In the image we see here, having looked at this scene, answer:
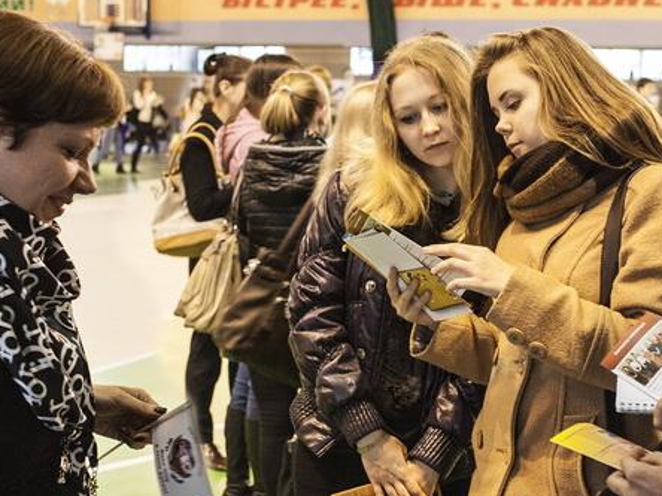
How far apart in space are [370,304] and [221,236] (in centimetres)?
225

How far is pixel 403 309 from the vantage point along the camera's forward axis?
85.4 inches

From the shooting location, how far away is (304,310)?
2668mm

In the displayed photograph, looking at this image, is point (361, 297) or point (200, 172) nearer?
point (361, 297)

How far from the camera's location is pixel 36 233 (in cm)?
154

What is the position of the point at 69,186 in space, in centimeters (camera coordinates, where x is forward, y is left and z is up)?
(155, 36, 8)

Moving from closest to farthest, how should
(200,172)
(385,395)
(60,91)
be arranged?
1. (60,91)
2. (385,395)
3. (200,172)

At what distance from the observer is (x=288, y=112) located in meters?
4.11

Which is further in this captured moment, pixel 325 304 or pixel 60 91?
pixel 325 304

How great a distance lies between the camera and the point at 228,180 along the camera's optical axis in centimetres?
517

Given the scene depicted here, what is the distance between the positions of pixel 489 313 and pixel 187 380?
3.66 meters

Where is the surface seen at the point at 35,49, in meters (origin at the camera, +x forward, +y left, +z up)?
(1.45, 0.38, 0.25)

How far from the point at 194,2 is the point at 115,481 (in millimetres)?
12715

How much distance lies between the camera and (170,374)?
6.68 metres

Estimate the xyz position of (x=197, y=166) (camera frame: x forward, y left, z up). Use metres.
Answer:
(5.09, 0.61, 0.37)

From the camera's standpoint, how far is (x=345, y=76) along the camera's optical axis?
1787 centimetres

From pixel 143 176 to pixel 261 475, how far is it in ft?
62.3

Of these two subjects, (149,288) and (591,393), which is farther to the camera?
(149,288)

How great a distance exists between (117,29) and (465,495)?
13.3m

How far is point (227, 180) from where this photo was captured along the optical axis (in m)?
5.21

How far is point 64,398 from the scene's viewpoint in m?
1.46

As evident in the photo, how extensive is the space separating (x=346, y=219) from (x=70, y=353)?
1084 mm

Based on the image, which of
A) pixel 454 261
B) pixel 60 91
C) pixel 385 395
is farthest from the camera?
pixel 385 395
